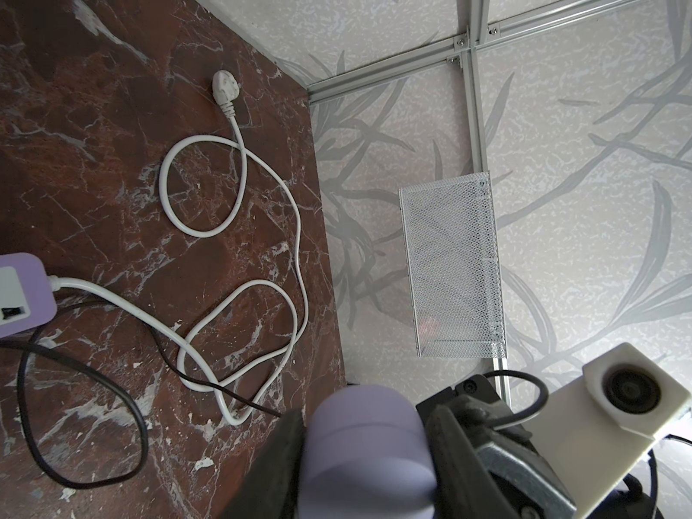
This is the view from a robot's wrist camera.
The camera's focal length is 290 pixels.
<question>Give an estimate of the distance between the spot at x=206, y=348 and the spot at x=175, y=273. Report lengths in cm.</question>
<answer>About 9.5cm.</answer>
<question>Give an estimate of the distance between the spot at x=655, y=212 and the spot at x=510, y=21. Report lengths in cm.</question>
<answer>About 45.6cm.</answer>
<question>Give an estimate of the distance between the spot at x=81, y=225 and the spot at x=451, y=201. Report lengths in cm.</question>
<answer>About 60.5cm.</answer>
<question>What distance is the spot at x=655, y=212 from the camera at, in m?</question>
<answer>Roughly 0.519m.</answer>
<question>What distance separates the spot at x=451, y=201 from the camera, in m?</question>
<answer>Estimated at 0.642m.</answer>
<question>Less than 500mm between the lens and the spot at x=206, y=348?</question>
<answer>yep</answer>
